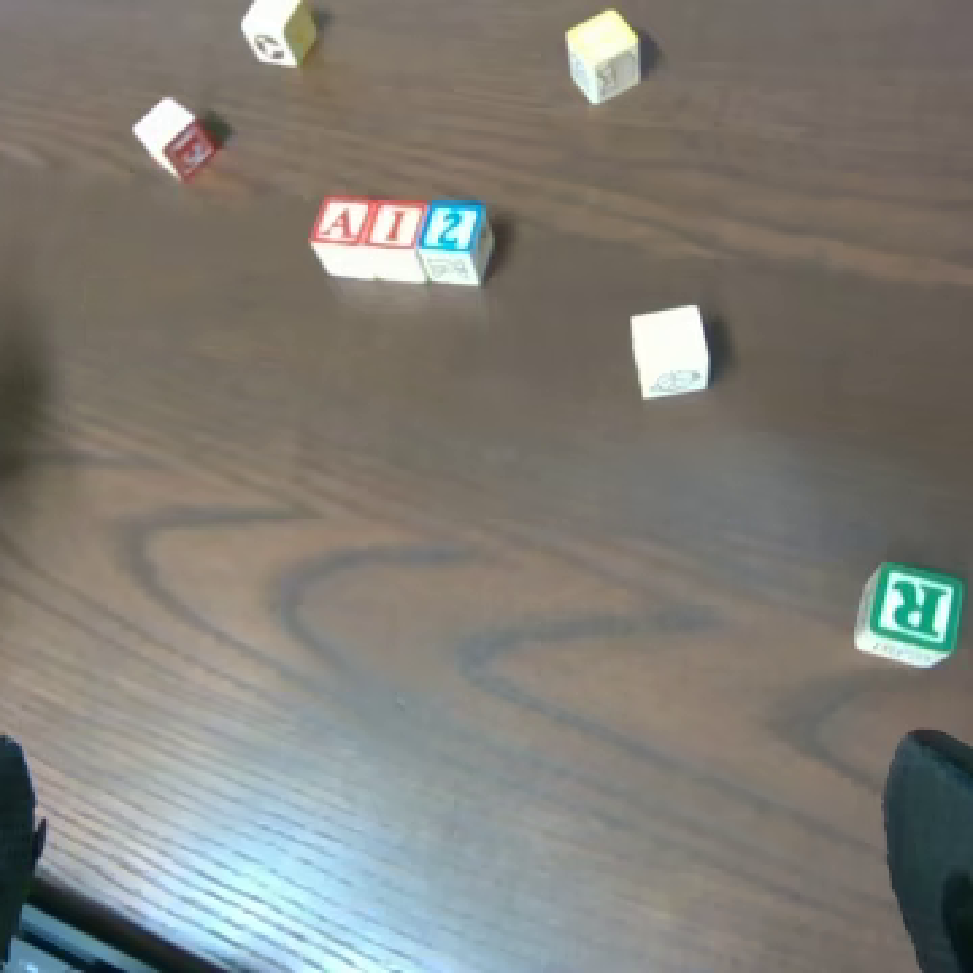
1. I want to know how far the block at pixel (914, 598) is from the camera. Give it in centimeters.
33.2
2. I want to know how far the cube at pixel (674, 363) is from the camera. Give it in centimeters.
39.2
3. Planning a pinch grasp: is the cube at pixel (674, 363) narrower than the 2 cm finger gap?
No.
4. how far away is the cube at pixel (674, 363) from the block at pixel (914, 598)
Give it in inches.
5.4
